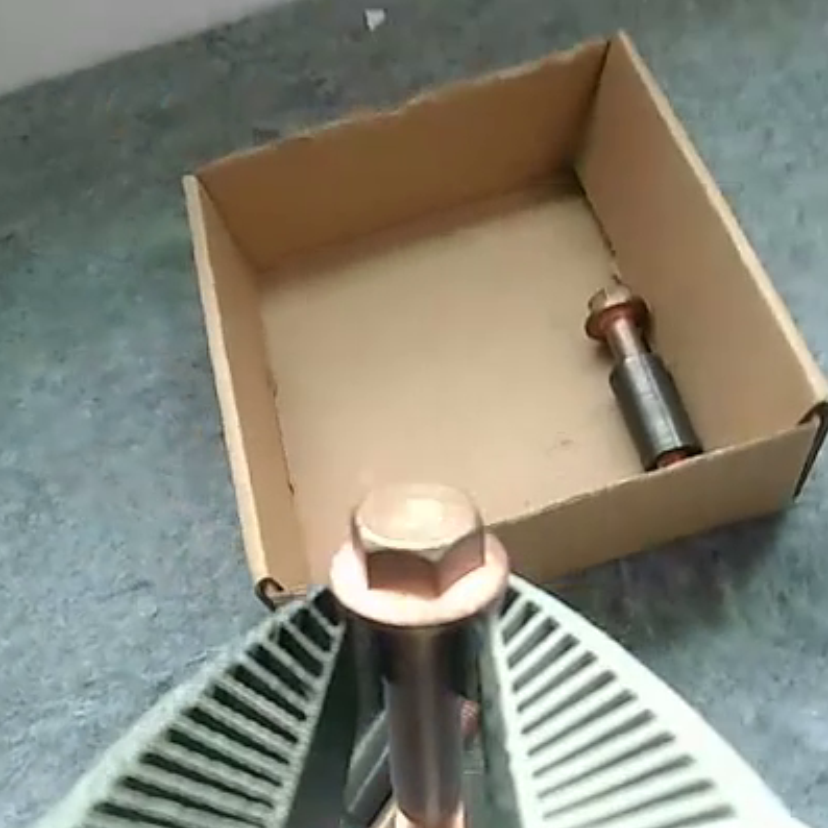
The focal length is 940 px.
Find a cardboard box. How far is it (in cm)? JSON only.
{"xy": [401, 263], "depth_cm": 34.3}
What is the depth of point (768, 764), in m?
0.246
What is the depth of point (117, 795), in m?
0.086
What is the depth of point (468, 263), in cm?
33.9
